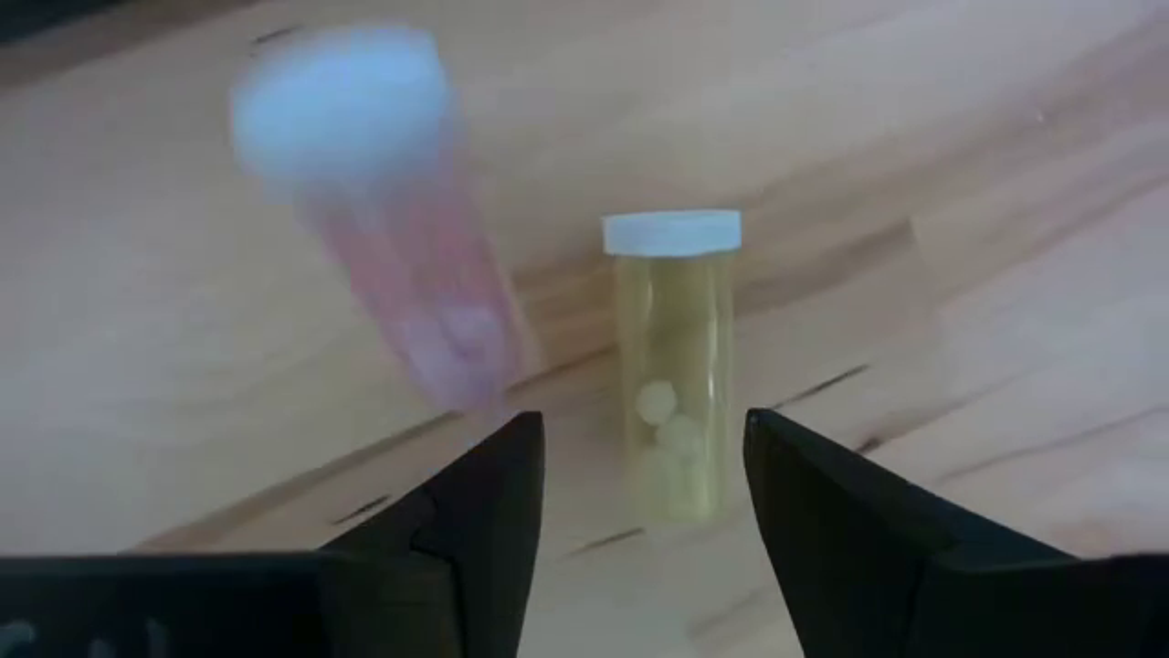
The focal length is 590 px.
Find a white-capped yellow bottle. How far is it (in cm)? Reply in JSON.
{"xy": [671, 247], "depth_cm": 11.0}
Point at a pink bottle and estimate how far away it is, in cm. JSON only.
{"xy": [342, 108], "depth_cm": 11.5}
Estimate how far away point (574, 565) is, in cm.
14.1
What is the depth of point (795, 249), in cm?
13.4
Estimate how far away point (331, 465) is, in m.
0.128
